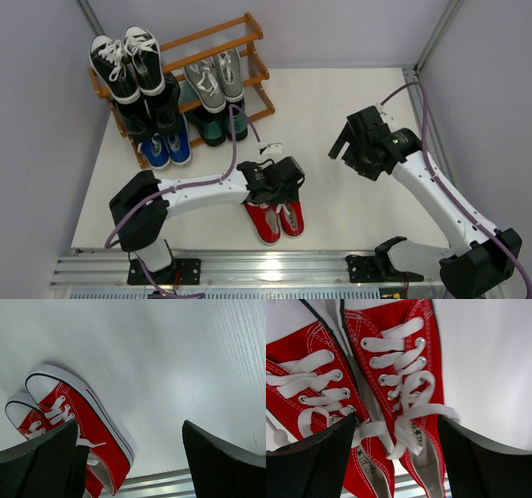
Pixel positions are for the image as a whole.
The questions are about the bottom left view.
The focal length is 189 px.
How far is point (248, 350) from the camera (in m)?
0.245
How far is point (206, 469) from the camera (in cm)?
10.2
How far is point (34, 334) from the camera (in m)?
0.317
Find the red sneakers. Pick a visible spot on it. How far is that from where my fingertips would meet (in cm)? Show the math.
Where the fingertips would meet: pixel (129, 424), depth ≈ 14.9 cm
Red sneakers: pixel (81, 423), depth ≈ 30.2 cm
Forward = object depth − fingertip depth = 30.2 − 14.9 = 15.3 cm
Right of the fingertips ≈ -7.9 cm
Down from the fingertips ≈ 1.7 cm
Distance = √(forward² + right² + down²) = √(15.3² + (-7.9)² + 1.7²) = 17.3 cm
